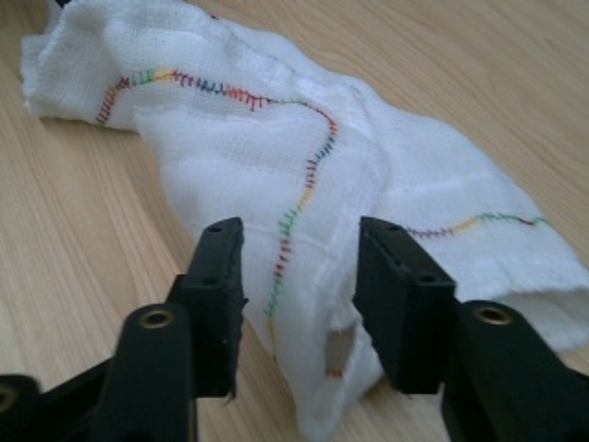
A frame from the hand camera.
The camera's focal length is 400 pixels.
> Pixel (161, 24) vs pixel (387, 314): is the first one nearer the camera? Return a boolean.
False
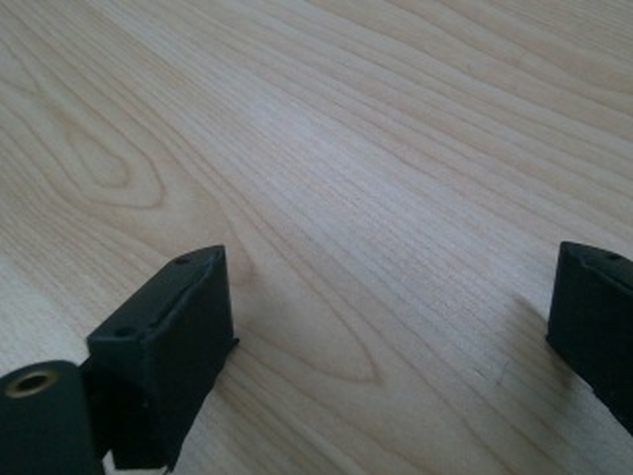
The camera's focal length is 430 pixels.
> Pixel (105, 379) vs pixel (74, 309): is the first one nearer the camera? Return a boolean.
True
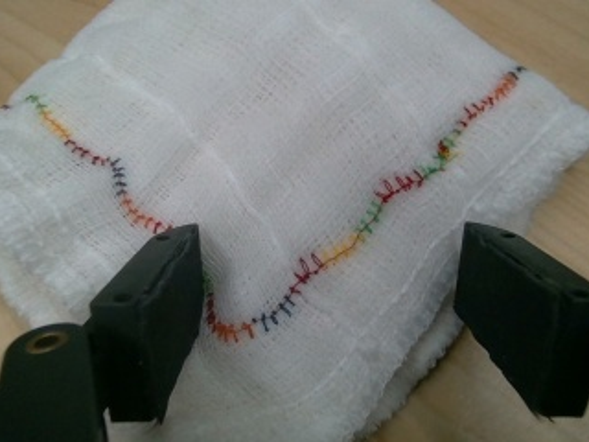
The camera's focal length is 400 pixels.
> Pixel (150, 391) vs pixel (365, 70): is the first one nearer the camera? Return a boolean.
True
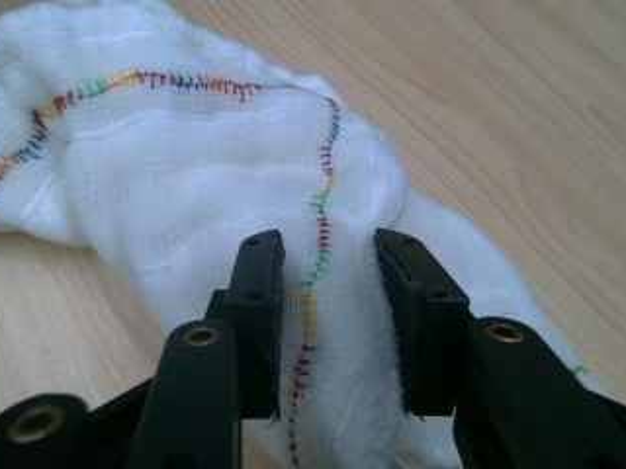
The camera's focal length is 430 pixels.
> Pixel (507, 368) vs pixel (568, 188): is the first one nearer the camera? Return a boolean.
True
